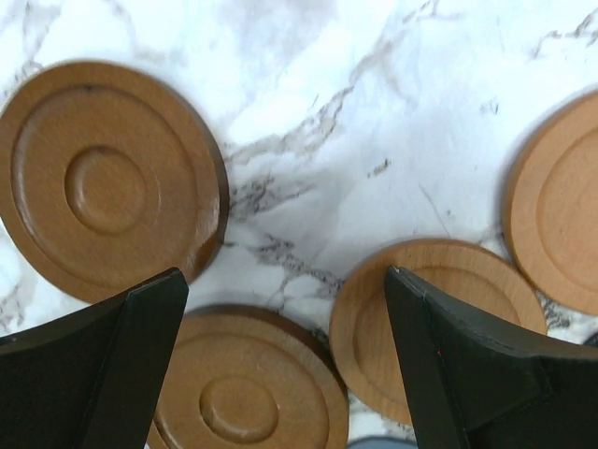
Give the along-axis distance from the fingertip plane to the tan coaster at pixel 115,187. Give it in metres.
Roughly 0.039 m.
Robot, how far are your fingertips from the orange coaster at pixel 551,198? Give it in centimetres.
Roughly 10.7 cm.
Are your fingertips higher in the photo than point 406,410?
Yes.
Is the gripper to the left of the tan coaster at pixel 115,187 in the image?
No.
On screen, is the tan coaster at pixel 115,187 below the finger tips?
No.
